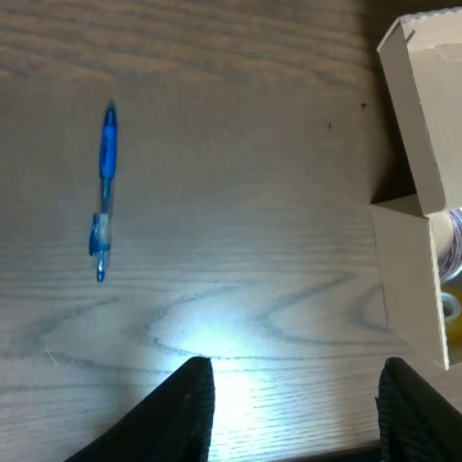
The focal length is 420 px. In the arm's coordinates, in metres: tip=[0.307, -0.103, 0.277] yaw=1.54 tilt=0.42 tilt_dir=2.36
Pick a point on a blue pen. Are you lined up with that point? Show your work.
Blue pen: pixel (100, 229)
Going straight down, the gripper lands at: (196, 220)
Error right in the image ≈ -0.078 m
Error up in the image ≈ -0.003 m
Image right, in the arm's axes = (cos(yaw), sin(yaw)) = (cos(1.54), sin(1.54)) = (0.031, 1.000)
Image up, in the arm's axes = (-sin(yaw), cos(yaw)) = (-1.000, 0.031)
Move = error right × image right + error up × image up = -0.078 × (0.031, 1.000) + (-0.003) × (-1.000, 0.031) = (0.001, -0.078) m
Target = tip + move = (0.307, -0.103) + (0.001, -0.078) = (0.308, -0.181) m
Length of the move = √(0.001² + (-0.078)²) = 0.078 m
Lined up (within 0.02 m)? 0.078 ≥ 0.02, so no
